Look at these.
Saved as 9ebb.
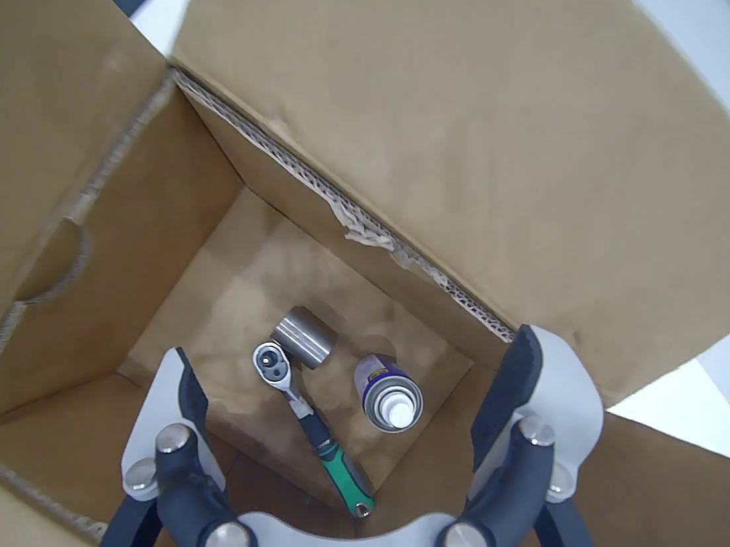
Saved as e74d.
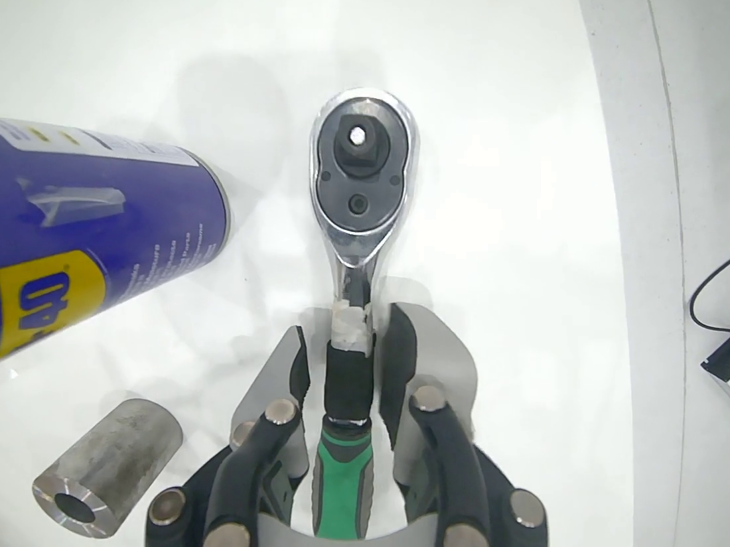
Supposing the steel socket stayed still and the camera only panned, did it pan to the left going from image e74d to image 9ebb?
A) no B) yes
B) yes
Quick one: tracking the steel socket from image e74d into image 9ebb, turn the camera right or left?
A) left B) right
B) right
